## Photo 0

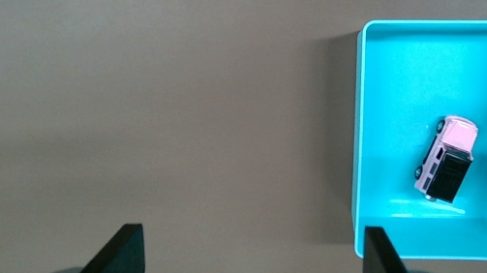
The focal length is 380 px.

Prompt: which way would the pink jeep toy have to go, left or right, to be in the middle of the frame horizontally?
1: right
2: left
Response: 2

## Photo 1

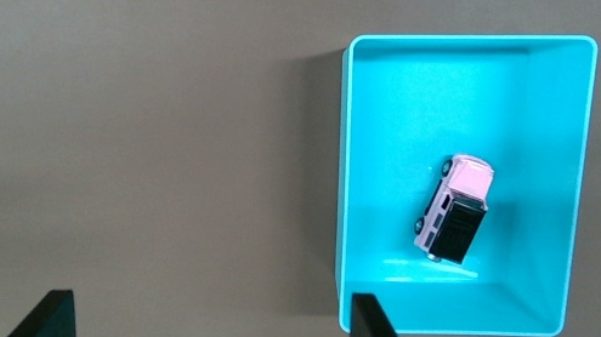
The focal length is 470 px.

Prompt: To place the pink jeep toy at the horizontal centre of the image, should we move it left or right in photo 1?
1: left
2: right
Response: 1

